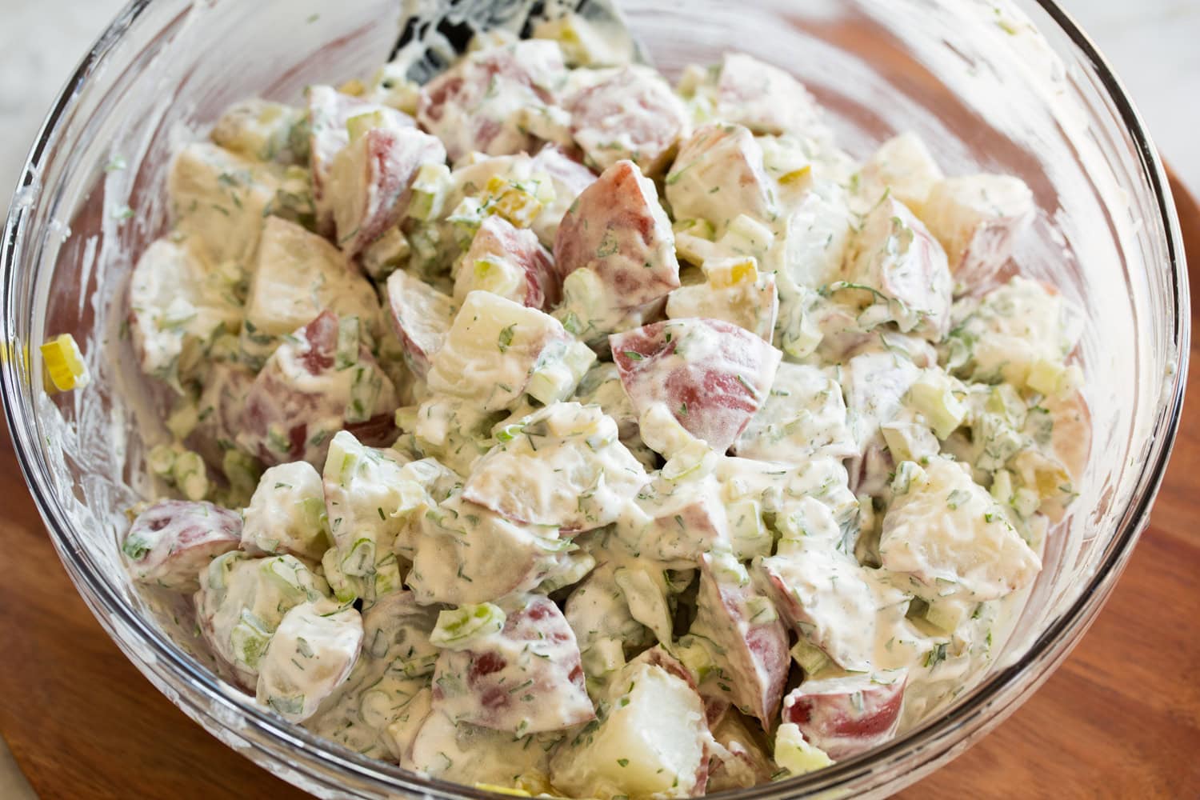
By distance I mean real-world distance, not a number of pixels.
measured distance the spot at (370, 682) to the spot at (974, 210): 17.9 centimetres
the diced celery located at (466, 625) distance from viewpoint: 34.5 centimetres
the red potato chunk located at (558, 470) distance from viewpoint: 35.1 centimetres
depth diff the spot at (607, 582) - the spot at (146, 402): -7.3 centimetres
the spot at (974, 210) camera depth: 41.3 centimetres
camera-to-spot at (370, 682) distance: 36.5 centimetres
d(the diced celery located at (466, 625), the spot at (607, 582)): 3.4 centimetres
